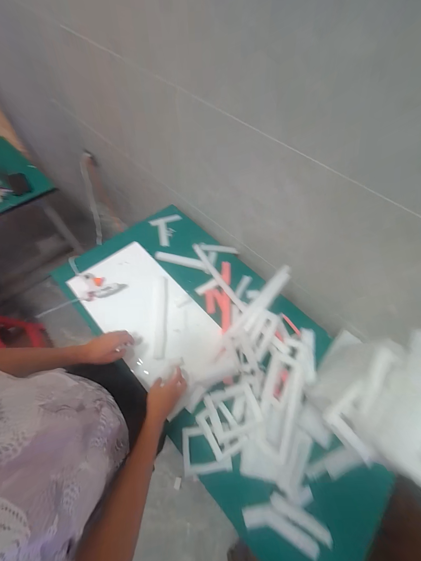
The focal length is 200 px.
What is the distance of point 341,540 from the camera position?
0.472m

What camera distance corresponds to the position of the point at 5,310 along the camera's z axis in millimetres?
1419

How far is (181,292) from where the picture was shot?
0.753m

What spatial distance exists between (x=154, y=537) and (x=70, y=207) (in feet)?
7.013

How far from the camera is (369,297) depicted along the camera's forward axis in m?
0.624

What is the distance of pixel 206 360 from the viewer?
64.7 cm

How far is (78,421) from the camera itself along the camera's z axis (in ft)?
1.008

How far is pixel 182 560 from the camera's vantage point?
0.950 meters

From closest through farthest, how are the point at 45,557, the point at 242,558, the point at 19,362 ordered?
the point at 45,557 → the point at 19,362 → the point at 242,558

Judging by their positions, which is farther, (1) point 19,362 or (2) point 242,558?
(2) point 242,558

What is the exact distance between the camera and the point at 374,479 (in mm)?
522

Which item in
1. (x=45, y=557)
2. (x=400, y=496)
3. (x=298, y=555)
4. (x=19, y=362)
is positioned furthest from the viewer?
(x=400, y=496)

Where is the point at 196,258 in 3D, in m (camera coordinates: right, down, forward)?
(-0.059, -0.088, 0.821)

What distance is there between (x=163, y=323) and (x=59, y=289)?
1320mm

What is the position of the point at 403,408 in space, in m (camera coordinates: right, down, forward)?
(0.296, 0.196, 0.311)

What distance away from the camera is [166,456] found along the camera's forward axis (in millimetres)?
1153

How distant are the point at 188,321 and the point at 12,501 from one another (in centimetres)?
55.2

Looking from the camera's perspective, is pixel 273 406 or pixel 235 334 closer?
pixel 273 406

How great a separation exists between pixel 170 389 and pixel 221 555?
109.0 centimetres

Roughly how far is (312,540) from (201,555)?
2.961ft

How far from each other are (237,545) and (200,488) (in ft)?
0.941

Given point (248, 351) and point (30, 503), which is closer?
point (30, 503)

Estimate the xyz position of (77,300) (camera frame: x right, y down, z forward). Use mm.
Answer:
(-468, 70, 710)
